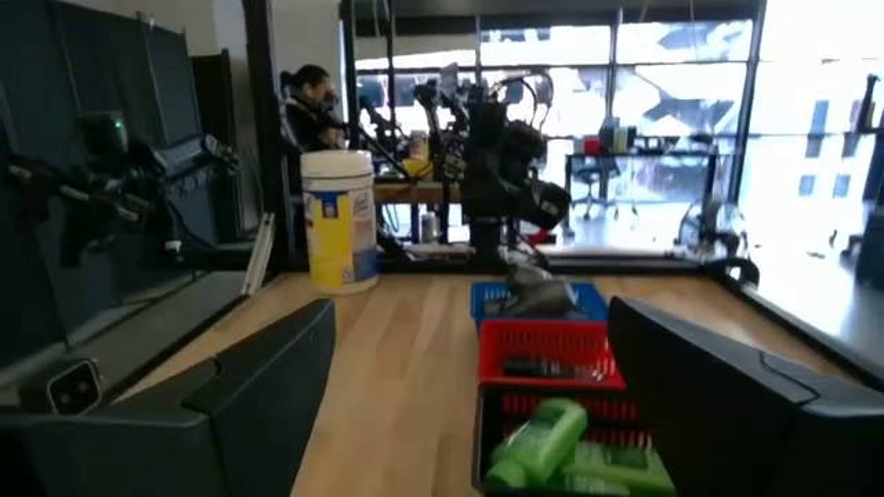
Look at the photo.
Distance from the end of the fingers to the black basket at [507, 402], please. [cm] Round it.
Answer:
Approximately 27 cm
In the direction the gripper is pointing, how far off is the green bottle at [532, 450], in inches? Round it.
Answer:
Approximately 5 in
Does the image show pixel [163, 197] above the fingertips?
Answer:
Yes
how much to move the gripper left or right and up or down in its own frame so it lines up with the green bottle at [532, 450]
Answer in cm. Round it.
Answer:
5 cm to the right; 16 cm down
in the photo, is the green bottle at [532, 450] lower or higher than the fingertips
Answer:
Lower
